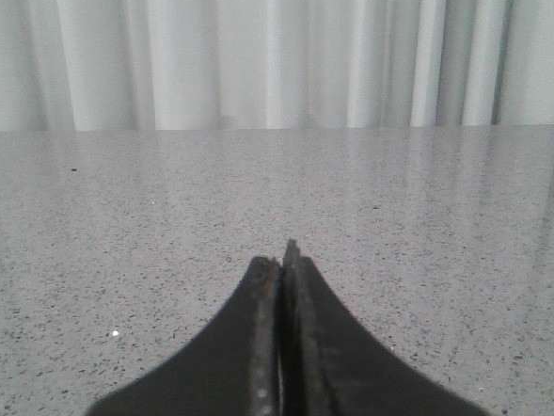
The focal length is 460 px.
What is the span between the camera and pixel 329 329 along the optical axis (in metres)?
0.083

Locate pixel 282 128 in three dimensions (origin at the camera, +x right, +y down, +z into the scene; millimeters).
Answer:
(9, -128, 737)

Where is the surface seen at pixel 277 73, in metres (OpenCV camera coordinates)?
(0.000, -0.207, 0.702)

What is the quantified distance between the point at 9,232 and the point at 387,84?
57.0 centimetres

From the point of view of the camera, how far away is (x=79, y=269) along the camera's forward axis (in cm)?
33.4

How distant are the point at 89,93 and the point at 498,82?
0.649 metres

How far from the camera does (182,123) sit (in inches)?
28.68

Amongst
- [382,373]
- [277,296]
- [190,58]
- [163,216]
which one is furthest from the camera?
[190,58]

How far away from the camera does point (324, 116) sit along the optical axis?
74.9 cm

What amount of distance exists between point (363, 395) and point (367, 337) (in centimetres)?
1.9

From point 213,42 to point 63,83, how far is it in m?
0.243

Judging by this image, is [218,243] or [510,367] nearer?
[510,367]

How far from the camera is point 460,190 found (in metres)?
0.467

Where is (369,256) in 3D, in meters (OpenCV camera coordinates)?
(0.068, 0.036, 0.343)

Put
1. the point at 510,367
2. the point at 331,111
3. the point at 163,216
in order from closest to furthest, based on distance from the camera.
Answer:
the point at 510,367 → the point at 163,216 → the point at 331,111

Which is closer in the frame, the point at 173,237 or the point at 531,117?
the point at 173,237

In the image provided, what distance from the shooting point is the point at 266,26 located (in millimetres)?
679

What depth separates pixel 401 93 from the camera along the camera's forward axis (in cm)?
73.5

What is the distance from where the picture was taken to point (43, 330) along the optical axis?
270mm

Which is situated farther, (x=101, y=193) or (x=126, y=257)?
(x=101, y=193)

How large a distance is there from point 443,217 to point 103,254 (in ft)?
0.925

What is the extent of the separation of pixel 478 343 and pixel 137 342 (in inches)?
7.28

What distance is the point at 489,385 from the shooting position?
0.740ft
